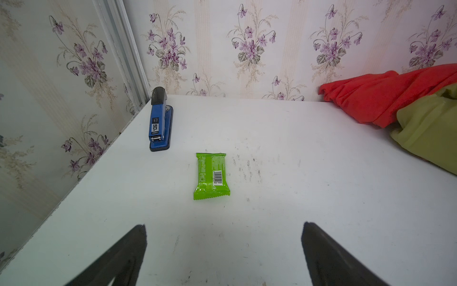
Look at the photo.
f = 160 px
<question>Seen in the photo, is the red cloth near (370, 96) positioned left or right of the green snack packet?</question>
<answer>right</answer>
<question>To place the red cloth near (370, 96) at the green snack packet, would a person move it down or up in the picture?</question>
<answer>down</answer>
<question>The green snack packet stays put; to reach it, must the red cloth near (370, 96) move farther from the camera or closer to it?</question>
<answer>closer</answer>
